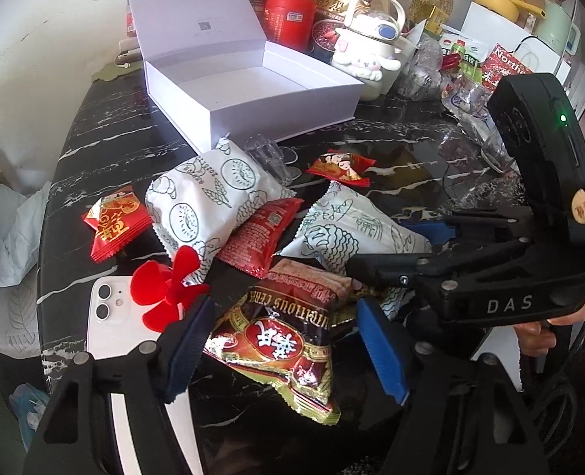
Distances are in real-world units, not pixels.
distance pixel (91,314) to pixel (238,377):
107 mm.
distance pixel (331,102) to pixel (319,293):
245 mm.
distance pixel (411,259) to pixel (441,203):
193 mm.
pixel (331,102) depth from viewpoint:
264 mm.
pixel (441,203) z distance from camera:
256 mm.
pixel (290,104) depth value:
224 mm.
